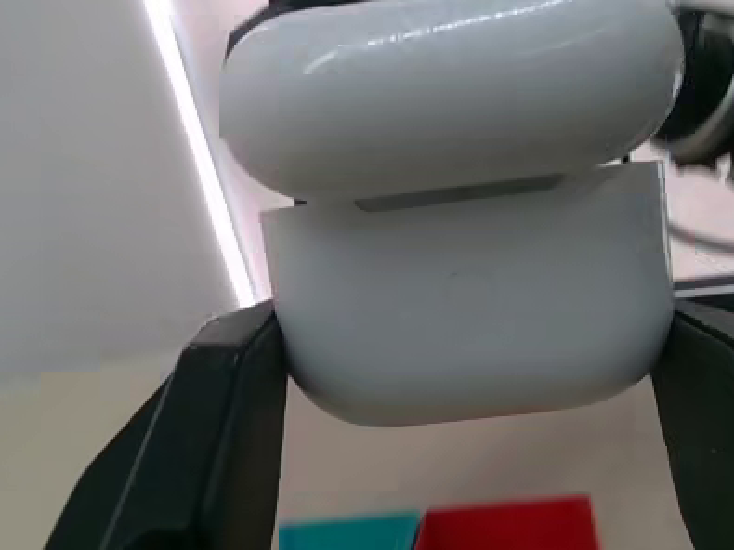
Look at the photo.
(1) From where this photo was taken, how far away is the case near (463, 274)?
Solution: about 8.9 centimetres
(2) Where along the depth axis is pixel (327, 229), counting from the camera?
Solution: about 9.1 centimetres
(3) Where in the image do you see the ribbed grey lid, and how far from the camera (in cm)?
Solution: ribbed grey lid not found
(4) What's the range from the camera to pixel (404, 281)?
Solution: about 9.0 centimetres
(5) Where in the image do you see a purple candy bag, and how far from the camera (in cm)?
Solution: not in view
